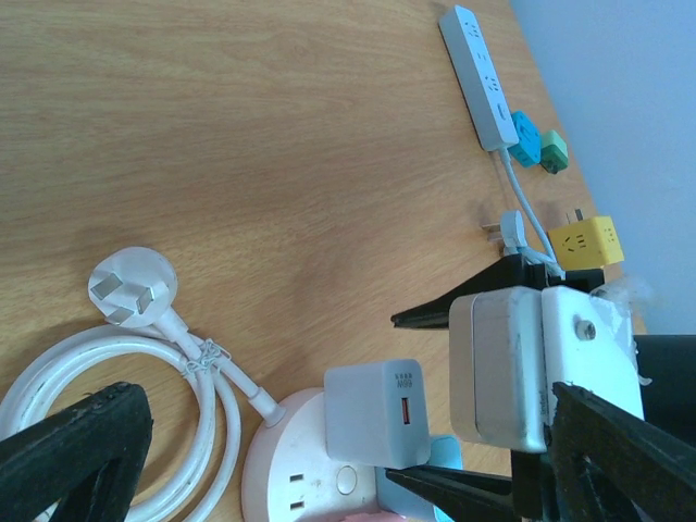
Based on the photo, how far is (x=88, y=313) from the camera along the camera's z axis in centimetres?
20.3

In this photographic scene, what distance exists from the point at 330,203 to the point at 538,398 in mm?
233

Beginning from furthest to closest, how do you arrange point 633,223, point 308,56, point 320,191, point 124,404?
point 633,223
point 308,56
point 320,191
point 124,404

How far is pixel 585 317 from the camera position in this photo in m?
0.118

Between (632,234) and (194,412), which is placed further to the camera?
(632,234)

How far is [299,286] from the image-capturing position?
0.283 m

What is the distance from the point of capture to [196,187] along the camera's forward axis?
0.839ft

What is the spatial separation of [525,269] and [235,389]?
165 millimetres

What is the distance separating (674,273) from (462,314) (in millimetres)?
741

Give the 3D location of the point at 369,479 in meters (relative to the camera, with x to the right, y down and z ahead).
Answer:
(0.014, 0.127, 0.244)

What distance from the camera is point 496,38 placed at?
2.004 feet

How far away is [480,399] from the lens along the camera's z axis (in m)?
0.115

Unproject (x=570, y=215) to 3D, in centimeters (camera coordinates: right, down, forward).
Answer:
(32.2, -6.0, 60.3)

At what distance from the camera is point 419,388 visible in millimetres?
219

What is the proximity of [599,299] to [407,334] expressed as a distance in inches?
8.56

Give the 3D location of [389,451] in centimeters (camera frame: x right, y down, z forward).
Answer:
(2.1, 9.1, 19.9)

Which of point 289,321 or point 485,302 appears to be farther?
point 289,321

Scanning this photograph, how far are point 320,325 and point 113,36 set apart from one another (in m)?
0.216

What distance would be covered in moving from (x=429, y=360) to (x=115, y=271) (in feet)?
0.790

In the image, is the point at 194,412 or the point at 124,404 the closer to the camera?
the point at 124,404

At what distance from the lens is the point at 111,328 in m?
0.203

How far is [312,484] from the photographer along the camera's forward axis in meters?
0.221

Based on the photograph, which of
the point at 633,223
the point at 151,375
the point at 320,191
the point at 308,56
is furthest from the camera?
the point at 633,223
